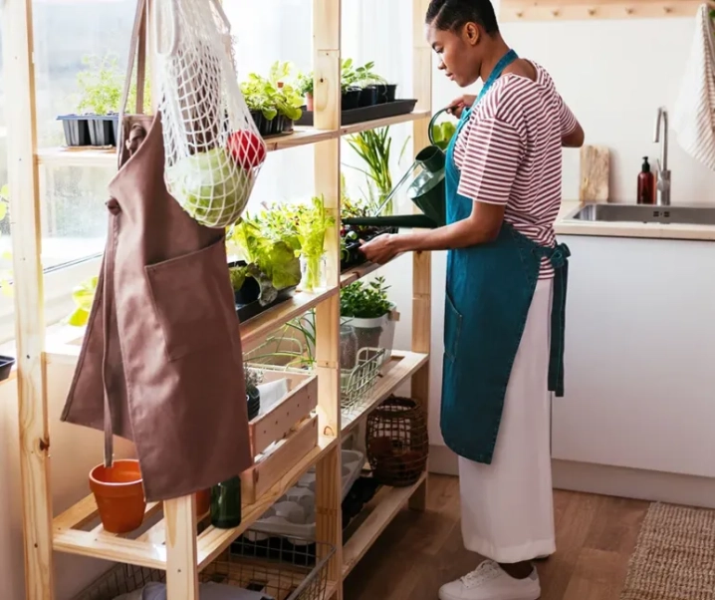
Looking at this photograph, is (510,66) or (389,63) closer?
(510,66)

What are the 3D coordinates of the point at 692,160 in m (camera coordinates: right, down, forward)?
(1.16, -0.48, 3.64)

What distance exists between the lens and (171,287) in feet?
5.63

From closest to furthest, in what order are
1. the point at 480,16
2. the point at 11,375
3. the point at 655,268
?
the point at 11,375 < the point at 480,16 < the point at 655,268

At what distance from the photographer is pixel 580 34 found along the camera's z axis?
3.68 m

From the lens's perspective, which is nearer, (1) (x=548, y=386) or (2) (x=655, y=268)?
(1) (x=548, y=386)

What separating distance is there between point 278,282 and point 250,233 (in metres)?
0.12

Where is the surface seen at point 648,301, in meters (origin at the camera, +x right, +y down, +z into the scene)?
(0.90, 0.00, 3.27)

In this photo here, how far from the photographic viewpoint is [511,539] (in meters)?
2.72

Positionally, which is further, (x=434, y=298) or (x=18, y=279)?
(x=434, y=298)

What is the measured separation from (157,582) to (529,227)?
3.90ft

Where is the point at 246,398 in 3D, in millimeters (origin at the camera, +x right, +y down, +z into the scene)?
(-214, 189, 2029)

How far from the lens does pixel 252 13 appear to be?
3162mm

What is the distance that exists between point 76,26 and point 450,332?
3.81 feet

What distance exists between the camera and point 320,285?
249 cm

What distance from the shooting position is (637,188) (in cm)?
369

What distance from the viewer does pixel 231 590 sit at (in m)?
2.29

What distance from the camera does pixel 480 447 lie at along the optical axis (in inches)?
104

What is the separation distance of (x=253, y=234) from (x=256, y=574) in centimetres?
94

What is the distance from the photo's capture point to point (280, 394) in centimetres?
241

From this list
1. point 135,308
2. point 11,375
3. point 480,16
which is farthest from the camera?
point 480,16

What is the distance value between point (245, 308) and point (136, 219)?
48 cm

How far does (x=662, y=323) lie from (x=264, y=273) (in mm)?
1575
